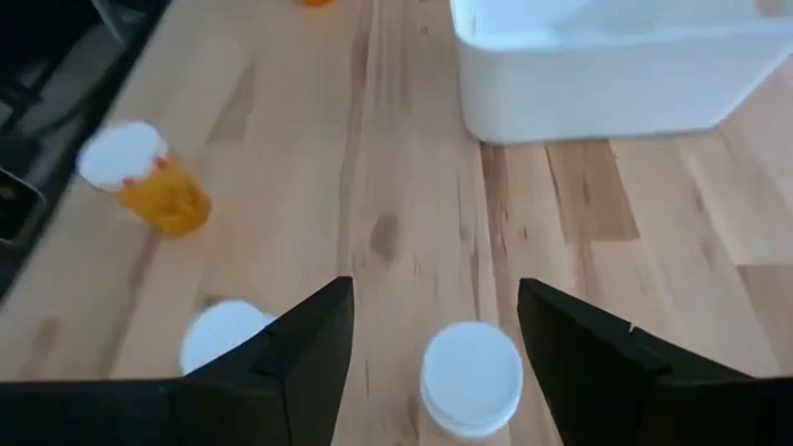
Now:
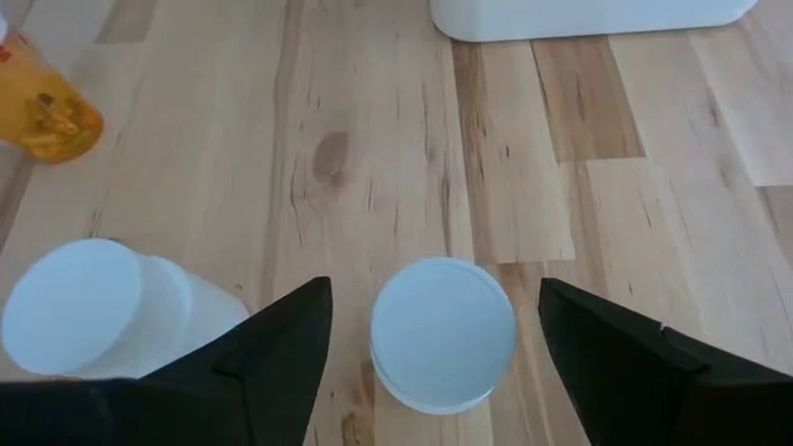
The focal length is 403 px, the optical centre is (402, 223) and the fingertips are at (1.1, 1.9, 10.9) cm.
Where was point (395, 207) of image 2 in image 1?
[435, 278]
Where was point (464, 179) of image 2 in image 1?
[490, 255]
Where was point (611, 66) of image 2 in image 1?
[611, 163]
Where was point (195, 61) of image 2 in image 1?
[279, 158]
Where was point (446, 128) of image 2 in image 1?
[476, 213]
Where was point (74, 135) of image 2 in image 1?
[191, 216]
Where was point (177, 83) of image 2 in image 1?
[265, 176]
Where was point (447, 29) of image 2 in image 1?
[475, 130]
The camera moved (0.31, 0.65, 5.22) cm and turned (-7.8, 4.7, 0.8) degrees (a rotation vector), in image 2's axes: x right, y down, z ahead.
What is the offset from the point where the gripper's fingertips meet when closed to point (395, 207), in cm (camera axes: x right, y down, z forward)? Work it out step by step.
Same point in image 1: (435, 278)
Lens distortion: small
With the camera's turn undone = (435, 278) rotated by (7.8, -4.7, -0.8) degrees = (402, 222)
Shift in y = 222 - 207 = 15 px
Pixels from centre = 222 - 223 = -1 px
Depth = (focal length × move down - pixels from centre × move ahead) / shift = (403 × 0.65 - (-1) × 5.22) / 15 = (261.95 - (-5.22)) / 15 = 267.17 / 15 = 17.8 cm
Right of the camera = (x - centre x) × depth / focal length = (395 - 402) × 17.8 / 403 = -0.3 cm
Down from the camera = (y - centre y) × depth / focal length = (207 - 223) × 17.8 / 403 = -0.7 cm
Offset = (right, down, depth) - fingertips = (-0.3, -0.7, 17.8) - (1.1, 1.9, 10.9) = (-1.4, -2.6, 6.9) cm
Is that point where the fingertips would close? no
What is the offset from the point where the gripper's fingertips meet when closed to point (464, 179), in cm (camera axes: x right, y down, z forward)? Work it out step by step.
Same point in image 1: (490, 255)
Lens distortion: small
With the camera's turn undone = (490, 255) rotated by (7.8, -4.7, -0.8) degrees = (456, 199)
Shift in y = 199 - 179 = 20 px
Pixels from centre = 199 - 223 = -24 px
Depth = (focal length × move down - pixels from centre × move ahead) / shift = (403 × 0.65 - (-24) × 5.22) / 20 = (261.95 - (-125.28)) / 20 = 387.23 / 20 = 19.4 cm
Right of the camera = (x - centre x) × depth / focal length = (464 - 402) × 19.4 / 403 = 3.0 cm
Down from the camera = (y - centre y) × depth / focal length = (179 - 223) × 19.4 / 403 = -2.1 cm
Offset = (right, down, depth) - fingertips = (3.0, -2.1, 19.4) - (1.1, 1.9, 10.9) = (1.9, -4.0, 8.5) cm
Is that point where the fingertips would close? no
